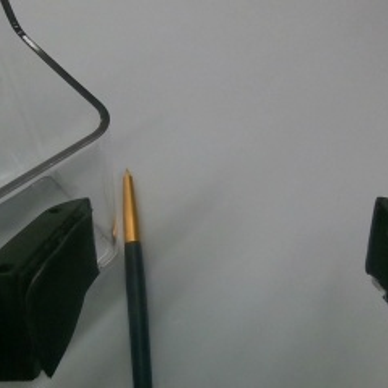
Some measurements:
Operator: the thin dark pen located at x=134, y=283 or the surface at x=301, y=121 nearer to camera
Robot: the thin dark pen located at x=134, y=283
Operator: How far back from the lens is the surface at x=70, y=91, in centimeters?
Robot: ~20 centimeters
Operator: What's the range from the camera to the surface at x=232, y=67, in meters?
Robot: ~0.23 meters
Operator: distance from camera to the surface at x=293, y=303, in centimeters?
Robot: ~16 centimeters
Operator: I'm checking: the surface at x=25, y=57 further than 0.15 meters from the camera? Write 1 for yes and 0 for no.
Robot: 1
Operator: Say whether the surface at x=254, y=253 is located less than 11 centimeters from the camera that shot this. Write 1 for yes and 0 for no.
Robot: 0
